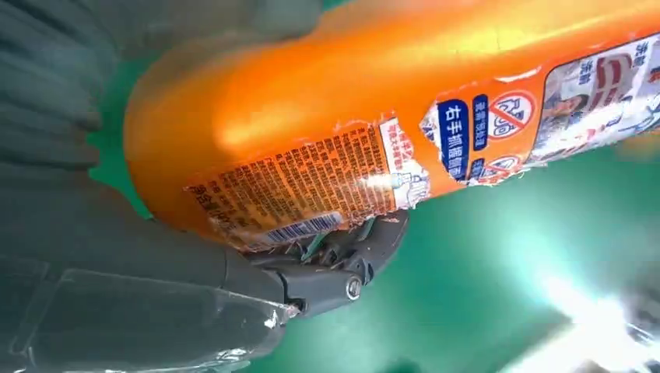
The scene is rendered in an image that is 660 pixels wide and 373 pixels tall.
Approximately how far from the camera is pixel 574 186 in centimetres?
32.2

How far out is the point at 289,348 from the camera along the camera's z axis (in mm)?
310

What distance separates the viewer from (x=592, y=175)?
0.320 metres
